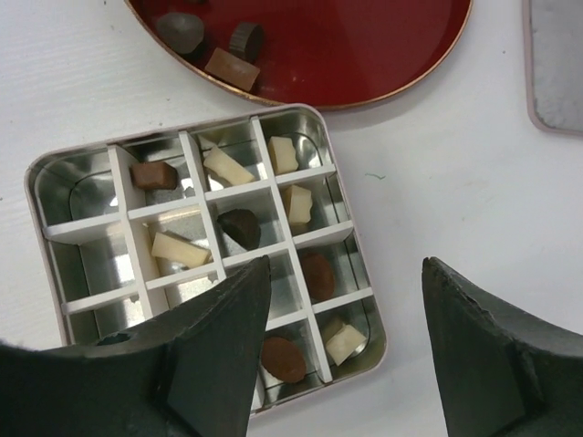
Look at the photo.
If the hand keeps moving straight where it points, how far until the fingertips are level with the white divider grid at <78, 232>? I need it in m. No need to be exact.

0.06 metres

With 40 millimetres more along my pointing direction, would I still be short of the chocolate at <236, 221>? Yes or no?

yes

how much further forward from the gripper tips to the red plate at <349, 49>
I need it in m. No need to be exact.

0.24 metres

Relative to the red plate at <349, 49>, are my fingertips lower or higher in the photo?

lower

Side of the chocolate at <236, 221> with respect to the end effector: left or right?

left

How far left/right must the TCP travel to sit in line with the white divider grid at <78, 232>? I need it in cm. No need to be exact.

left 16 centimetres

